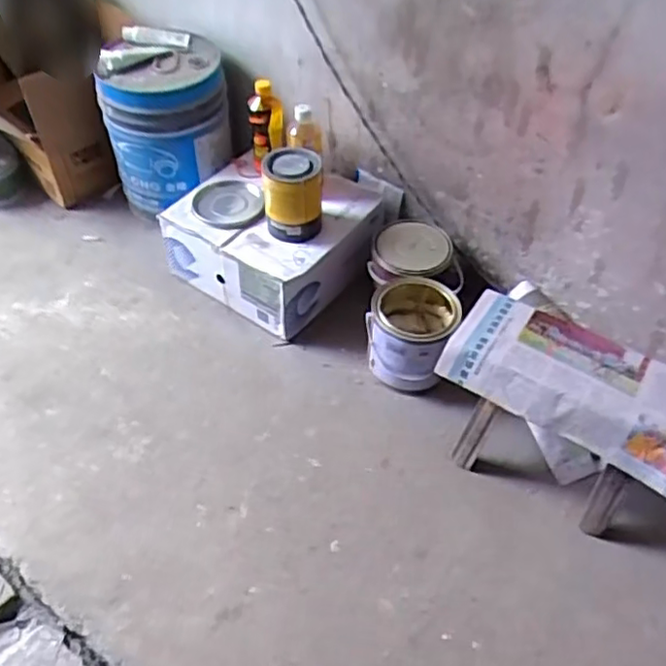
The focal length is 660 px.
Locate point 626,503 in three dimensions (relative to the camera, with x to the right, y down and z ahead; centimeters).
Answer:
(47.6, 27.6, 106.3)

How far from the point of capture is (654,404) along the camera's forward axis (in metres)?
0.925

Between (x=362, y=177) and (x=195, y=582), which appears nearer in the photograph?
(x=195, y=582)

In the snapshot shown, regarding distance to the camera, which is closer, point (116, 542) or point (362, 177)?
point (116, 542)

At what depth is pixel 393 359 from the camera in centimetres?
115.3

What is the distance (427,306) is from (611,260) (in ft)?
1.080

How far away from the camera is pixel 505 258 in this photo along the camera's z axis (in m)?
1.277

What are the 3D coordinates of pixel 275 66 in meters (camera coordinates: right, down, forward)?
(-0.119, -0.549, 1.352)

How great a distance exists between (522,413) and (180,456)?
1.860 feet

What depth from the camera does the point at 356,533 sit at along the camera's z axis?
40.75 inches

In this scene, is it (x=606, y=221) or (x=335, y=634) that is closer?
(x=335, y=634)

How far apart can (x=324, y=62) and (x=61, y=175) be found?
26.97 inches

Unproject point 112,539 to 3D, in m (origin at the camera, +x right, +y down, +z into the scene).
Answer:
(-0.340, 0.318, 1.010)

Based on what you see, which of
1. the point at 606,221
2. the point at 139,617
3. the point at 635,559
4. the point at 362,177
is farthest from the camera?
the point at 362,177

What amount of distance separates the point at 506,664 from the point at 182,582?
47.7 centimetres

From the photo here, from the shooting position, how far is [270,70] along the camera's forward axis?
139.6 centimetres

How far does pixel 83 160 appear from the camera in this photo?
4.812 ft

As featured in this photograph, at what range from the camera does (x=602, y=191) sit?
1.090m

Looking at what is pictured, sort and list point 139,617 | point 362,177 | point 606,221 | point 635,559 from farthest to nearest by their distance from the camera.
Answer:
point 362,177
point 606,221
point 635,559
point 139,617

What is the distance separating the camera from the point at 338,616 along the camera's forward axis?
3.112ft

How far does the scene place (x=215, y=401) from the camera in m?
1.191

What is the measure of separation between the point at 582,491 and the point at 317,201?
0.680 meters

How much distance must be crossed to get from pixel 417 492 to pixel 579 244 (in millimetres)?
535
